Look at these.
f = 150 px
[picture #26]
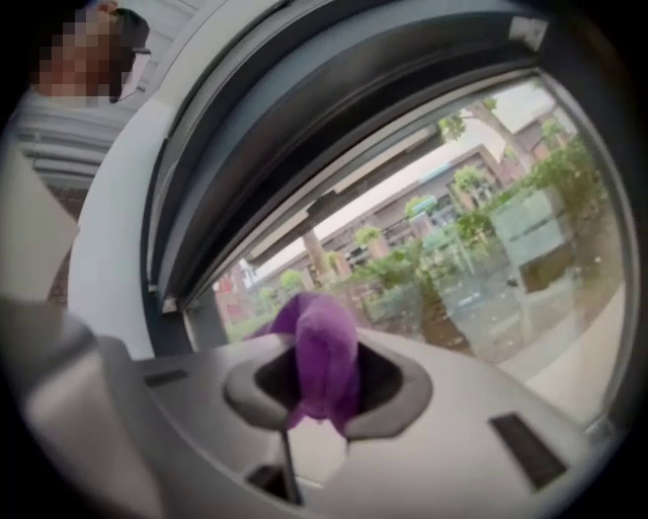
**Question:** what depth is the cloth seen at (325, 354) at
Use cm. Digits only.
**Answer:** 7.8

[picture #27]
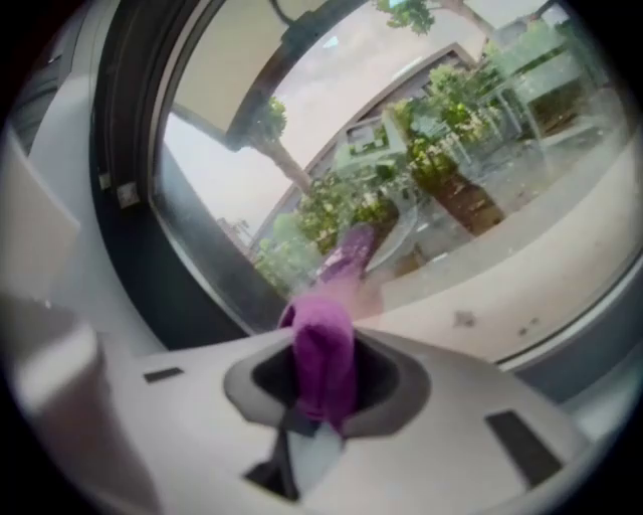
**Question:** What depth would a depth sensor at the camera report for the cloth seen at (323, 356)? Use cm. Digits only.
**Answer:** 7.7

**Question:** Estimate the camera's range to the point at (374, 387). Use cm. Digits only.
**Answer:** 6.8

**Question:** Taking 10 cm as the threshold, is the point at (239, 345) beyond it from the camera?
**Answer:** no

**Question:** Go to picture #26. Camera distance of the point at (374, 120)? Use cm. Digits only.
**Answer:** 8.6

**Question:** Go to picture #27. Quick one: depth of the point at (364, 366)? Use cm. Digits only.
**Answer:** 7.9

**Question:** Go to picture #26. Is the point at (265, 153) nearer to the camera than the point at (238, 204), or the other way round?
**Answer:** point at (265, 153)

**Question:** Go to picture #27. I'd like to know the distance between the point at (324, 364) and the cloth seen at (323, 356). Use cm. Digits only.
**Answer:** 0.6

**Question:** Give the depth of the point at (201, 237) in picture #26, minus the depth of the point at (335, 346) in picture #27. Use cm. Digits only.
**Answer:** 5.5

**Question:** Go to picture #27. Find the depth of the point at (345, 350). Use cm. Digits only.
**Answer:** 7.8

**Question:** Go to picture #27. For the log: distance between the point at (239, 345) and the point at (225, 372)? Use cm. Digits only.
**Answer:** 2.4

